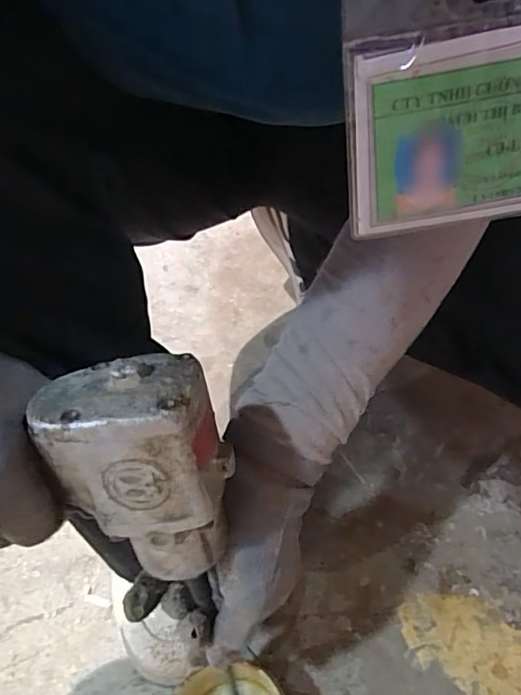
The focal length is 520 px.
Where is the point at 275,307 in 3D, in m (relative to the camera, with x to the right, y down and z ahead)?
(0.023, -0.049, 0.680)

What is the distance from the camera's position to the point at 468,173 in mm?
201

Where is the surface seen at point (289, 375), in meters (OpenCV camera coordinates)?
(0.017, 0.016, 0.284)

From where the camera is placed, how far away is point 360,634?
1.254ft

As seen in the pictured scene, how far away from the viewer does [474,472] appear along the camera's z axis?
47.1cm

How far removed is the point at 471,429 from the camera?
509 mm

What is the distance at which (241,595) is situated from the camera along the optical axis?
256 mm

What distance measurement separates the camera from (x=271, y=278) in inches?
28.59

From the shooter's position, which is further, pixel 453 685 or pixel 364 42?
pixel 453 685

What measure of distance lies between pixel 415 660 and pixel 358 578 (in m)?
0.075

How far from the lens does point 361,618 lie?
39.2 cm

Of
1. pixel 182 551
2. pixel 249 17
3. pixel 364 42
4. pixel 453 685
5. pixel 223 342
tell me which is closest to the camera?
pixel 364 42

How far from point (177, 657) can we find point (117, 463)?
233 mm

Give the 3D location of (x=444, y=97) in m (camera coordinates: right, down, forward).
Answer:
(0.066, -0.087, 0.185)

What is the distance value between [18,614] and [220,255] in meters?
0.516

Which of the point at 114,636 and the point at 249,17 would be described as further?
the point at 114,636

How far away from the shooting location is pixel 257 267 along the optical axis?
2.464ft

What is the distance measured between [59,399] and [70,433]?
0.022 m

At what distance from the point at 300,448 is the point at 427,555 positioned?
23.0 cm

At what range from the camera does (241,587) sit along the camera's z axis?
0.839 ft

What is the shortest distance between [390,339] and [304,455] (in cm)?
8.1

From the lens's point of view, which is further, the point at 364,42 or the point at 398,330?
the point at 398,330

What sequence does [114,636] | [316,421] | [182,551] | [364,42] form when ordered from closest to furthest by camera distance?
1. [364,42]
2. [182,551]
3. [316,421]
4. [114,636]
